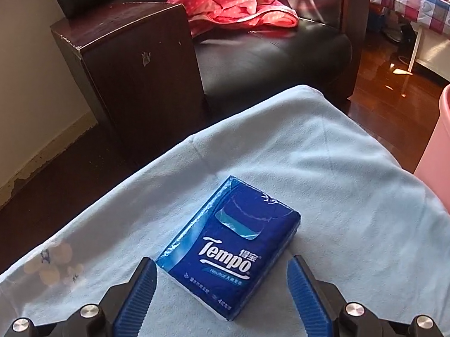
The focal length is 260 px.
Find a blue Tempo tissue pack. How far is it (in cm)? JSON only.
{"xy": [232, 243], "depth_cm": 13.9}
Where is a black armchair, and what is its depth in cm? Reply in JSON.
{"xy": [267, 48], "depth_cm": 55.5}
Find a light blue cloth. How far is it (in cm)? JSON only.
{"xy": [350, 196], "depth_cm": 17.3}
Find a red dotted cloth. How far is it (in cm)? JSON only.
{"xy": [234, 3], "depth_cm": 62.2}
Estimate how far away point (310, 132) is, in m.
0.205
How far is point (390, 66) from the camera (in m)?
1.109
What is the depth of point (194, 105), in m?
0.469
